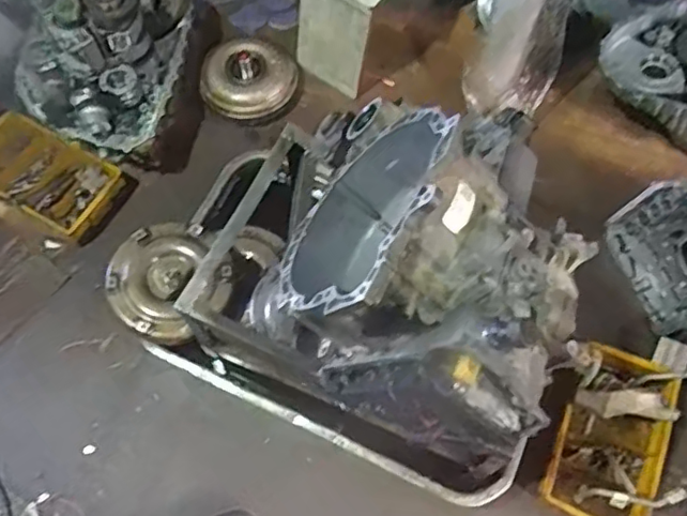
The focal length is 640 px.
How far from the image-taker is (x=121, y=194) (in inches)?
62.07

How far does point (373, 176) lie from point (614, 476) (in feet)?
2.702

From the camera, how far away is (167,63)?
5.296 ft

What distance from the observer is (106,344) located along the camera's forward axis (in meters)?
1.437

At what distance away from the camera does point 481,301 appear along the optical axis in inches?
31.06

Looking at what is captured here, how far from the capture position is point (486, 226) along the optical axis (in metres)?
0.814

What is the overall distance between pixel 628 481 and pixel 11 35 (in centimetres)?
189.7

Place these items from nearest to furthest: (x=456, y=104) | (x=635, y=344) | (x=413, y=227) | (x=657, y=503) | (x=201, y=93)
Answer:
(x=413, y=227), (x=657, y=503), (x=635, y=344), (x=201, y=93), (x=456, y=104)

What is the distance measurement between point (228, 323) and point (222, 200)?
43.0 cm

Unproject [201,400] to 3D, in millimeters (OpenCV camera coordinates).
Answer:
(-305, 307, 1370)

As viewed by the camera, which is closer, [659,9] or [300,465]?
[300,465]

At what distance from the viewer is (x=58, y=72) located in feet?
5.031

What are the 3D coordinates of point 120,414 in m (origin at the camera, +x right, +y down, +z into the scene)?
(-0.481, 0.338, 1.374)

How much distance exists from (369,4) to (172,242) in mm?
718

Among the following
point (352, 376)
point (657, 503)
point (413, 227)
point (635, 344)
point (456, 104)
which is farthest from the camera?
point (456, 104)

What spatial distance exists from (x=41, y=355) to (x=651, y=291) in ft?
4.632

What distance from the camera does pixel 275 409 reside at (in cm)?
130.3

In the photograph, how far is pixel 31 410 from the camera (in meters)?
1.393

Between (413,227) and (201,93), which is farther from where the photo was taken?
(201,93)

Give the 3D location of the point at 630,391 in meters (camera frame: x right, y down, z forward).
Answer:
(0.574, 0.266, 1.274)

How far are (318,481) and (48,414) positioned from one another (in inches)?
23.80

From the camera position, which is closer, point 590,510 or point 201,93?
point 590,510

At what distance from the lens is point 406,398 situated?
0.824 m
